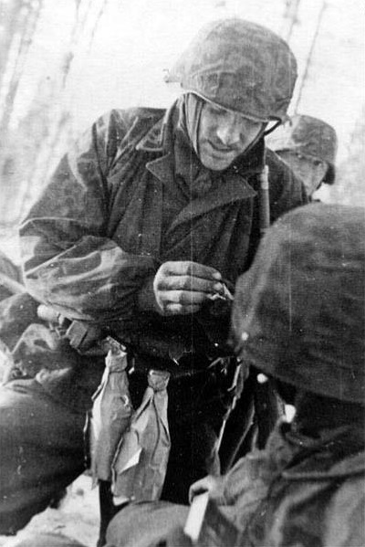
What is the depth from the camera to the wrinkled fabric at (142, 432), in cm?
265.6
